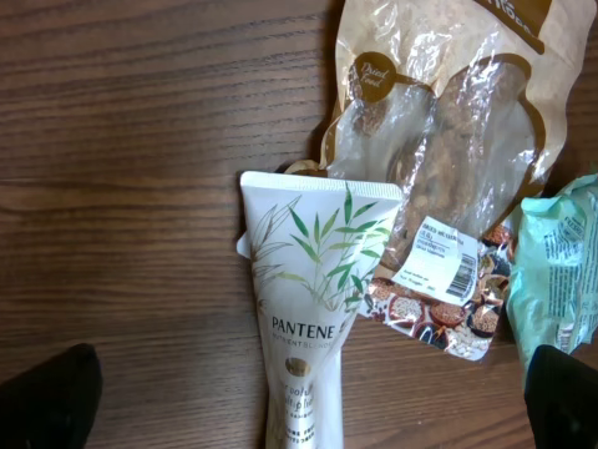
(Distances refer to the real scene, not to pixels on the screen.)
What's the length of the vector from point [555, 386] to point [366, 397]?
Answer: around 196 mm
point [555, 386] or point [172, 146] nearer to camera
Answer: point [555, 386]
From the camera's point of view, is point [339, 377] more than 100 mm away?
Answer: yes
In this picture, how far from the camera is point [8, 157]?
Answer: around 191 mm
Estimate depth: point [185, 198].
Answer: around 211 mm
Depth reading at point [130, 215]?
Answer: around 207 mm
Can you tell how far point [366, 397] is from the camera?
Answer: around 256 mm
